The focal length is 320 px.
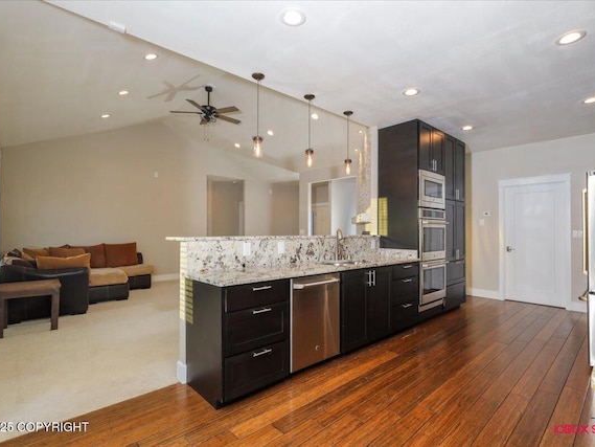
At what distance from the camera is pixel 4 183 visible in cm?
606

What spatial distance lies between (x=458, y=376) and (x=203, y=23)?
325cm

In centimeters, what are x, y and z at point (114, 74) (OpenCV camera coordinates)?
(-221, -180, 396)

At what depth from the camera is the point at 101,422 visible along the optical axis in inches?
80.7

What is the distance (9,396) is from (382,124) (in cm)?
448

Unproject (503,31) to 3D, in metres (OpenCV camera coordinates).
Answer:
(1.42, -1.32, 2.15)

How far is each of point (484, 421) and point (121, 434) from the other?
2217mm

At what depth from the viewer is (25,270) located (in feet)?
13.9

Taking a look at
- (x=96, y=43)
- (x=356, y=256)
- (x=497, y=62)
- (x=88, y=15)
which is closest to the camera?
(x=88, y=15)

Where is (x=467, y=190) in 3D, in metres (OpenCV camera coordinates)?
(3.14, -0.61, 5.75)

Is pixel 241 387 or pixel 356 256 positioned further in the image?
pixel 356 256

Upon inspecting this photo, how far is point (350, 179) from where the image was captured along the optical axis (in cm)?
456

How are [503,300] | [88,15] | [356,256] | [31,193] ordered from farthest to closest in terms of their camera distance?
1. [31,193]
2. [503,300]
3. [356,256]
4. [88,15]

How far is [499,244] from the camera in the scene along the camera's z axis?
5.35 meters

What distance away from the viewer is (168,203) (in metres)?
7.93

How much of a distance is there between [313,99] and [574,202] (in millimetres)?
4269

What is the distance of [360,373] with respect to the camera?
2.66 metres

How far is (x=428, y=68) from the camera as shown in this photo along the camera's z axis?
8.86 ft

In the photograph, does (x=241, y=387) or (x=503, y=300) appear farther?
(x=503, y=300)

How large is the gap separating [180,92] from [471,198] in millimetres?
5468

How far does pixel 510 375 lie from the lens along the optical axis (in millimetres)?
2583

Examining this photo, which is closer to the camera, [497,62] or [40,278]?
[497,62]

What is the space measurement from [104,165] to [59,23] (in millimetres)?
5040
